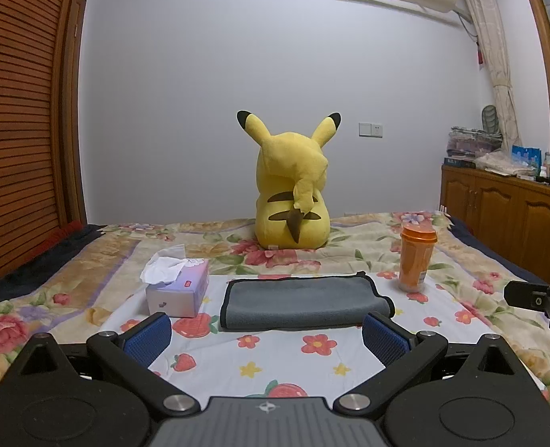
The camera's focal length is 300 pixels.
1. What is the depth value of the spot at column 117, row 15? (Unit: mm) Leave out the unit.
1482
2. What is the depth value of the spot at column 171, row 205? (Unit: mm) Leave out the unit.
1860
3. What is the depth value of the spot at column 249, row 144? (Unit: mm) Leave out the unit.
1812
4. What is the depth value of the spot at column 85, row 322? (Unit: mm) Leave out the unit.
459
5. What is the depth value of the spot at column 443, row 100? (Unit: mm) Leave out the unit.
1794
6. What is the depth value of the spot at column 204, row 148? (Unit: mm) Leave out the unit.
1792
